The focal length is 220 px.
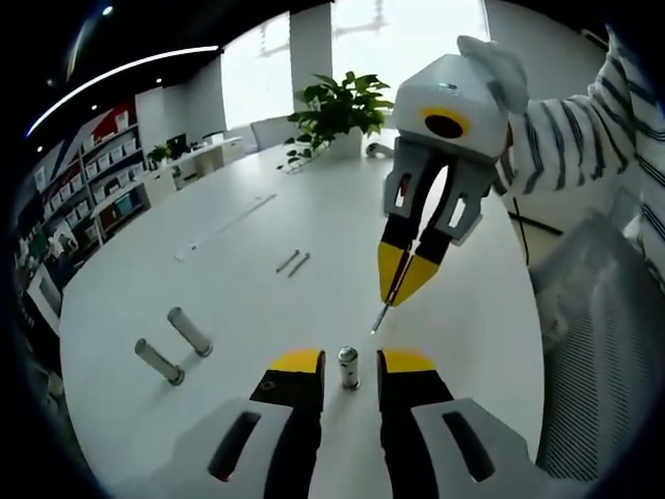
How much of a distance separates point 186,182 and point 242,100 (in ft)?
6.308

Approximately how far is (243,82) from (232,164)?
124.19 inches

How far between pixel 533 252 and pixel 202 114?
607.7 cm

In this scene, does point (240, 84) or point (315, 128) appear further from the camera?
point (240, 84)

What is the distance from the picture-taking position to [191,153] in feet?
7.654

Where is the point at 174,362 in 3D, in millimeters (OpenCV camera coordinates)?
(-209, 130, 179)

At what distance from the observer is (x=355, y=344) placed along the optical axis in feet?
0.700

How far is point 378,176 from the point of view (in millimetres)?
619

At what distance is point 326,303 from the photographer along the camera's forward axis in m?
0.259

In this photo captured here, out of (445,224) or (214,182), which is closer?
(445,224)

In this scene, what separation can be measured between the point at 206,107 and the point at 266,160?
436.1 cm

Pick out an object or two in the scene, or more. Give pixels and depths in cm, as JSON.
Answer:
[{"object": "pin", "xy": [349, 366], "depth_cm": 14.1}]

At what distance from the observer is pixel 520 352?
176 mm

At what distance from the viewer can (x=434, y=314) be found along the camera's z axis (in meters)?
0.236

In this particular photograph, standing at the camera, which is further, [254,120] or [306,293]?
[254,120]

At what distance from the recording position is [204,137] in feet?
9.182

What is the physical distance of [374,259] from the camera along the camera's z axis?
0.319 metres

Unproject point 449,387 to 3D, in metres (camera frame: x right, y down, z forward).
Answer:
(0.096, 0.126, 0.165)
